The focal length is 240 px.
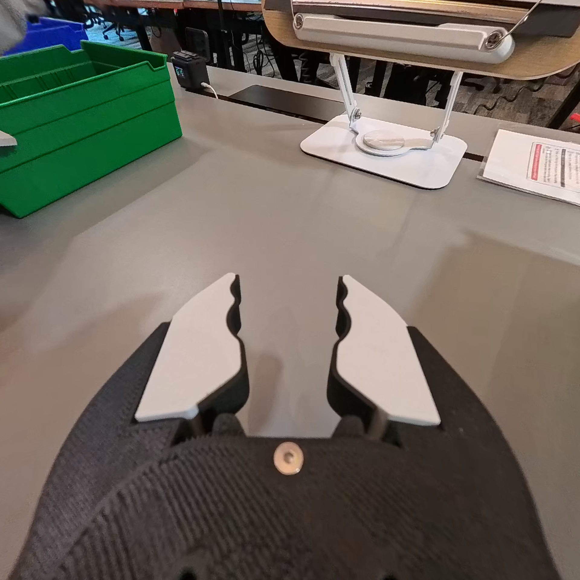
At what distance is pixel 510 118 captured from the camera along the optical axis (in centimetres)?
210.8

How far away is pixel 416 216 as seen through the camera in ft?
0.949

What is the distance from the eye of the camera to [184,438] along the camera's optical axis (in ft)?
0.200

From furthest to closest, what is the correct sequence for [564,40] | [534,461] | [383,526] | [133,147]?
[133,147] → [564,40] → [534,461] → [383,526]

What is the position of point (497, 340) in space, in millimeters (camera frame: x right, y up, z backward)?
(168, -41, -197)

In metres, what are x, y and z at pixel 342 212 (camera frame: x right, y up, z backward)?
(0.064, 0.094, -0.295)

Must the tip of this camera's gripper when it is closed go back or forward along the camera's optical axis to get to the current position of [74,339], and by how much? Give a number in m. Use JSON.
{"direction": "forward", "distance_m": 0.058}

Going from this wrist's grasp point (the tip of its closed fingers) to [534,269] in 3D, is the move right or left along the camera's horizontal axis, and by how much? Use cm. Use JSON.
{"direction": "right", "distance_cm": 24.0}

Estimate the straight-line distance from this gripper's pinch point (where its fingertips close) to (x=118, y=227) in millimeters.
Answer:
254

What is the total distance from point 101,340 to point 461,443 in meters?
0.245

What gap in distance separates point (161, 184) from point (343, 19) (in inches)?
10.95

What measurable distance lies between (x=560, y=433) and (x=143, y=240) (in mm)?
388

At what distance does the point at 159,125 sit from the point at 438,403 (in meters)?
0.487

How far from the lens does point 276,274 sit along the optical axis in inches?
9.48

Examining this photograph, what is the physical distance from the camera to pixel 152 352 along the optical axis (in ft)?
0.259

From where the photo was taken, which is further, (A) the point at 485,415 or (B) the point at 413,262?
(B) the point at 413,262

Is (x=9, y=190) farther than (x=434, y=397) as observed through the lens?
Yes

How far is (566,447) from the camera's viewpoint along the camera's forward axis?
154mm

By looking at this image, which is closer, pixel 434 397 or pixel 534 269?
pixel 434 397

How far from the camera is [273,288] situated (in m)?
0.231

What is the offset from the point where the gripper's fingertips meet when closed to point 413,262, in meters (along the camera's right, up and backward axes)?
(0.125, 0.020, -0.101)

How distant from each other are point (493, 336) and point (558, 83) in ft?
13.916

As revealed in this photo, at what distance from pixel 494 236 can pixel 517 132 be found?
0.987 feet

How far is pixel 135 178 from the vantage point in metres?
0.347

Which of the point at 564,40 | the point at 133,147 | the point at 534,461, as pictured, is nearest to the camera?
the point at 534,461

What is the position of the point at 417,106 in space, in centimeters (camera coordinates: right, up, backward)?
(25.1, 36.0, -47.9)

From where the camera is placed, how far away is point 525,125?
1.398 ft
